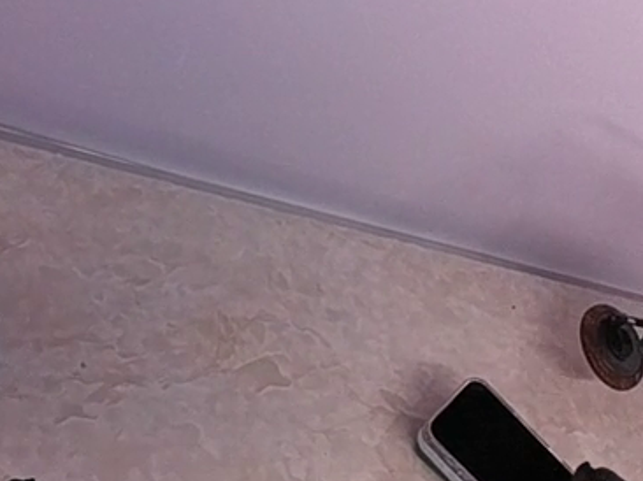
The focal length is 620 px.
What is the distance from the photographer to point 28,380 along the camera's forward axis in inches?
14.65

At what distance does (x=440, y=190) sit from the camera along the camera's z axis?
64.3 centimetres

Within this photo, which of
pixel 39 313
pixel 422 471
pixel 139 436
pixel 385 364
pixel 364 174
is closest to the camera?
pixel 139 436

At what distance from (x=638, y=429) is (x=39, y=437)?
58.6 centimetres

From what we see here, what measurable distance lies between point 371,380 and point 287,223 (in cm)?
17.7

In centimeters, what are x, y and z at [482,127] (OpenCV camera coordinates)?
(15.9, -11.1, 59.2)

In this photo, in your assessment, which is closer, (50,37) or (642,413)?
(50,37)

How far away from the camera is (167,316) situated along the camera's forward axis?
459 mm

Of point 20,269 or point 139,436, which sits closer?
point 139,436

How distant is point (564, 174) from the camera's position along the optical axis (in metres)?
0.65

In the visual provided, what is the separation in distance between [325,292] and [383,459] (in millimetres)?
162

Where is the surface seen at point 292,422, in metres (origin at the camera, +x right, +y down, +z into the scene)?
(-0.021, 0.133, 0.441)

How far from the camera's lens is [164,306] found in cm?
46.5

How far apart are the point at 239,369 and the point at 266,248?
0.451ft

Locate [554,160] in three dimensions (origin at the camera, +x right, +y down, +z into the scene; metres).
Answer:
(0.251, -0.084, 0.633)

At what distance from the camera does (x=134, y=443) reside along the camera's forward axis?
377mm

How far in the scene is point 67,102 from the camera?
1.714 ft

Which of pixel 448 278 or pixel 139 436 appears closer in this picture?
pixel 139 436

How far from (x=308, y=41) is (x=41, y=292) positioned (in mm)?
298

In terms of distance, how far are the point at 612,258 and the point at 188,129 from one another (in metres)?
0.56

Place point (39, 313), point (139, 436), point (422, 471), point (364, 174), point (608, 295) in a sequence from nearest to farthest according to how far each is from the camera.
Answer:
point (139, 436) → point (39, 313) → point (422, 471) → point (364, 174) → point (608, 295)

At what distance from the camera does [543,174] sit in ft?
2.11

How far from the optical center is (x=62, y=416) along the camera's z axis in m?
0.37
